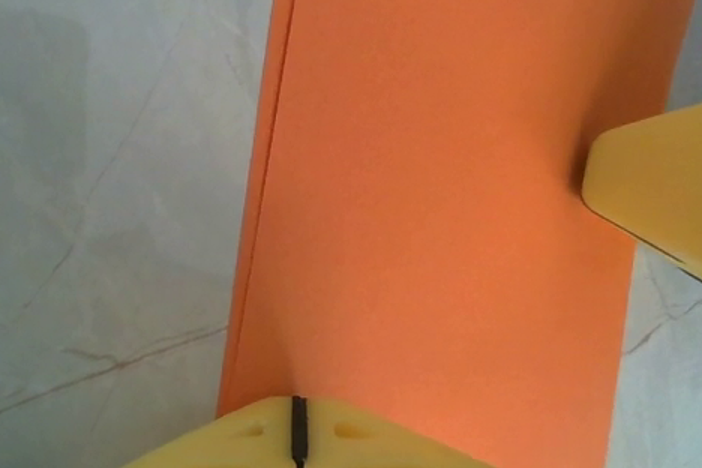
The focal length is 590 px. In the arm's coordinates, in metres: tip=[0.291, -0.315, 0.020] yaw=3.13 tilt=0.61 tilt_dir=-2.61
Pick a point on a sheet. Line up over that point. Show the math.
Sheet: pixel (470, 117)
Where the gripper would land: (290, 422)
Offset right in the image ≈ 0.036 m
Offset up in the image ≈ 0.048 m
Image right, in the arm's axes = (cos(yaw), sin(yaw)) = (cos(3.13), sin(3.13)) = (-1.000, 0.012)
Image up, in the arm's axes = (-sin(yaw), cos(yaw)) = (-0.012, -1.000)
Move = offset right × image right + offset up × image up = 0.036 × (-1.000, 0.012) + 0.048 × (-0.012, -1.000) = (-0.037, -0.048) m
Target = tip + move = (0.291, -0.315) + (-0.037, -0.048) = (0.254, -0.363) m
Distance to move = √((-0.037)² + (-0.048)²) = 0.061 m
Lined up before the move (within 0.02 m)? 0.061 ≥ 0.02, so no
